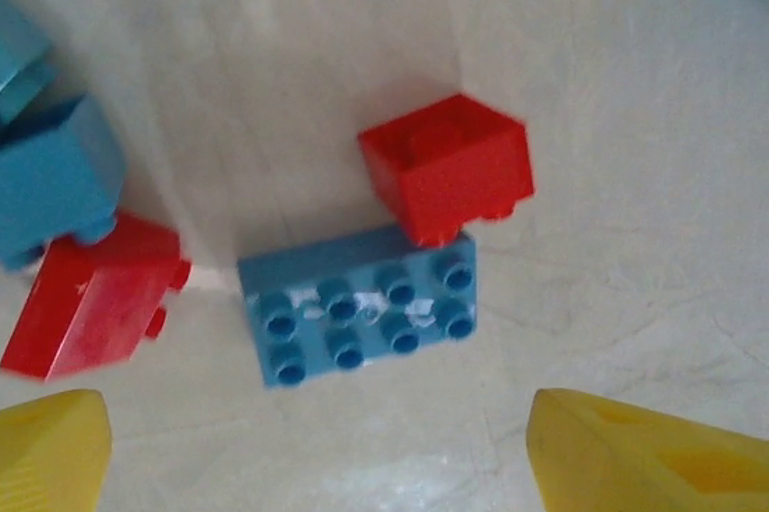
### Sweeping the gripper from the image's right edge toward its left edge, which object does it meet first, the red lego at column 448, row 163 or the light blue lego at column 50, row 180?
the red lego

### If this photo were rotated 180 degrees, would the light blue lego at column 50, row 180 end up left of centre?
no

